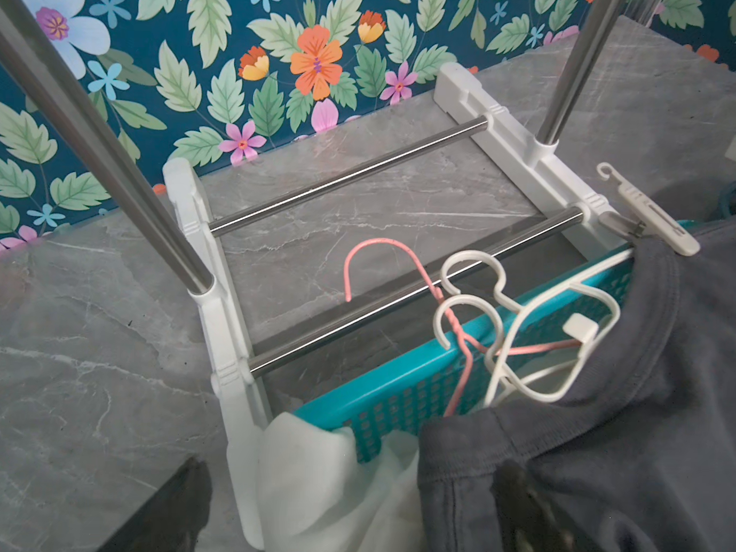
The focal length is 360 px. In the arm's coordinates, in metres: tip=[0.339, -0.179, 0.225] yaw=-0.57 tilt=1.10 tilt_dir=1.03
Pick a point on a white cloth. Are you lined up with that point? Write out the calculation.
White cloth: pixel (322, 485)
Spot straight below the gripper: (367, 513)
Gap right in the image ≈ -0.023 m
Gap up in the image ≈ 0.012 m
Image right, in the arm's axes = (cos(yaw), sin(yaw)) = (cos(-0.57), sin(-0.57)) = (0.842, -0.540)
Image up, in the arm's axes = (-sin(yaw), cos(yaw)) = (0.540, 0.842)
Move = gap right * image right + gap up * image up = -0.023 * (0.842, -0.540) + 0.012 * (0.540, 0.842) = (-0.013, 0.023) m
Target = tip + move = (0.339, -0.179) + (-0.013, 0.023) = (0.326, -0.156) m
Distance to move = sqrt((-0.013)^2 + 0.023^2) = 0.026 m
Lined up (within 0.02 m)? 0.026 >= 0.02, so no
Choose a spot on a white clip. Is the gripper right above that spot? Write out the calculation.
White clip: pixel (648, 214)
Spot straight below the gripper: (367, 513)
Gap right in the image ≈ 0.190 m
Gap up in the image ≈ 0.152 m
Image right, in the arm's axes = (cos(yaw), sin(yaw)) = (cos(-0.57), sin(-0.57)) = (0.842, -0.540)
Image up, in the arm's axes = (-sin(yaw), cos(yaw)) = (0.540, 0.842)
Move = gap right * image right + gap up * image up = 0.190 * (0.842, -0.540) + 0.152 * (0.540, 0.842) = (0.242, 0.025) m
Target = tip + move = (0.339, -0.179) + (0.242, 0.025) = (0.581, -0.154) m
Distance to move = sqrt(0.242^2 + 0.025^2) = 0.243 m
Lined up (within 0.02 m)? 0.243 >= 0.02, so no
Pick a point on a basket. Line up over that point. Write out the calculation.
Basket: pixel (404, 403)
Spot straight below the gripper: (367, 513)
Gap right in the image ≈ 0.025 m
Gap up in the image ≈ 0.060 m
Image right, in the arm's axes = (cos(yaw), sin(yaw)) = (cos(-0.57), sin(-0.57)) = (0.842, -0.540)
Image up, in the arm's axes = (-sin(yaw), cos(yaw)) = (0.540, 0.842)
Move = gap right * image right + gap up * image up = 0.025 * (0.842, -0.540) + 0.060 * (0.540, 0.842) = (0.053, 0.037) m
Target = tip + move = (0.339, -0.179) + (0.053, 0.037) = (0.392, -0.142) m
Distance to move = sqrt(0.053^2 + 0.037^2) = 0.065 m
Already lined up (within 0.02 m)? 0.065 >= 0.02, so no
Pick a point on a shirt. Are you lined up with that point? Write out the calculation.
Shirt: pixel (719, 396)
Spot straight below the gripper: (367, 513)
Gap right in the image ≈ 0.164 m
Gap up in the image ≈ 0.039 m
Image right, in the arm's axes = (cos(yaw), sin(yaw)) = (cos(-0.57), sin(-0.57)) = (0.842, -0.540)
Image up, in the arm's axes = (-sin(yaw), cos(yaw)) = (0.540, 0.842)
Move = gap right * image right + gap up * image up = 0.164 * (0.842, -0.540) + 0.039 * (0.540, 0.842) = (0.159, -0.056) m
Target = tip + move = (0.339, -0.179) + (0.159, -0.056) = (0.498, -0.235) m
Distance to move = sqrt(0.159^2 + (-0.056)^2) = 0.169 m
Lined up (within 0.02 m)? 0.169 >= 0.02, so no
